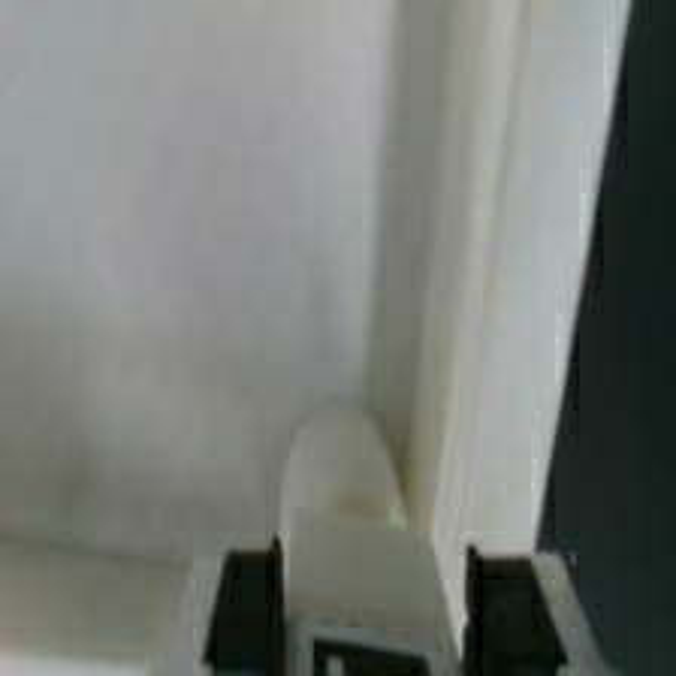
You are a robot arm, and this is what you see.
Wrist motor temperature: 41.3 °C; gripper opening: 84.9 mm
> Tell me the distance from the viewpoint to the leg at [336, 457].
Around 0.120 m.
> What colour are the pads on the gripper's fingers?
The pads on the gripper's fingers are black.
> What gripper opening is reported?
The reported gripper opening is 84.9 mm.
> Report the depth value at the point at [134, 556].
Around 0.137 m.
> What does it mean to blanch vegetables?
Boil them briefly, then cool them in ice water.
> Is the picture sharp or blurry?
The picture is rather blurry and low in detail.
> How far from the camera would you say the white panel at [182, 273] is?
Around 0.126 m.
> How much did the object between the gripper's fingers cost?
Can't tell from a photo.
